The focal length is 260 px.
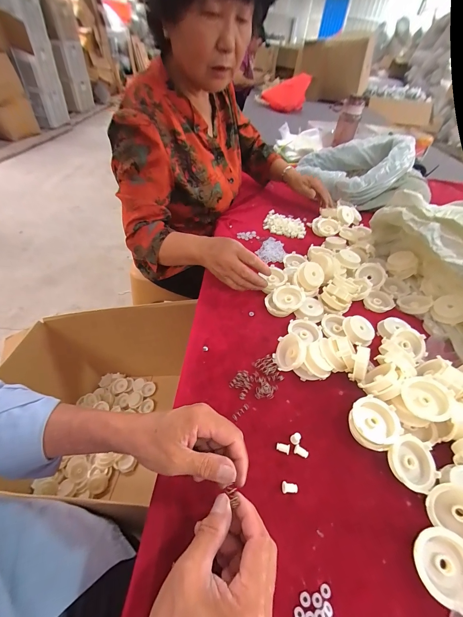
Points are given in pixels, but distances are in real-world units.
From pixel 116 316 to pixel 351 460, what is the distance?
756 millimetres

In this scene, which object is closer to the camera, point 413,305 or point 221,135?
point 413,305

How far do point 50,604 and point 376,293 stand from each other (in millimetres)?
673

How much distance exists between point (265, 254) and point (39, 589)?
2.102 ft

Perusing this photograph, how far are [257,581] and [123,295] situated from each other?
1467 millimetres

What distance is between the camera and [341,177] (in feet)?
2.588

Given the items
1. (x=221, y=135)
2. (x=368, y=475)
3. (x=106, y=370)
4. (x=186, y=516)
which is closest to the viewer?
(x=186, y=516)

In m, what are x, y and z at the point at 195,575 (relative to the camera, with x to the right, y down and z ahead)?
(-0.027, 0.204, 0.199)

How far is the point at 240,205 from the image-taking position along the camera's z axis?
784 mm

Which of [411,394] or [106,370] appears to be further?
[106,370]

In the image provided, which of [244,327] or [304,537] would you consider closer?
[304,537]

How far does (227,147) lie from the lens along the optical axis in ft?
2.335

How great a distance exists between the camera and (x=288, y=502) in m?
0.295

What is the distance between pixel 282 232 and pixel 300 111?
2015mm

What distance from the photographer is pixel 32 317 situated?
129.1 cm

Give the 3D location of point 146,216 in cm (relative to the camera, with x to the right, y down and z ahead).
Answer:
(-18.4, -20.0, 56.6)

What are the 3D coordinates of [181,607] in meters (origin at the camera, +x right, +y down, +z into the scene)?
(-0.036, 0.214, 0.187)

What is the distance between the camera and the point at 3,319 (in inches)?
50.17

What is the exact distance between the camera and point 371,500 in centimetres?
29.9

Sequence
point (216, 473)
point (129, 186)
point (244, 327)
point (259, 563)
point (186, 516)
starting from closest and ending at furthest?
1. point (259, 563)
2. point (216, 473)
3. point (186, 516)
4. point (244, 327)
5. point (129, 186)

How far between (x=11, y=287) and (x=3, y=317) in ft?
0.785

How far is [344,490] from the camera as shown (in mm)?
305

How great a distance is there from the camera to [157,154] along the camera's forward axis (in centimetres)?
53.2
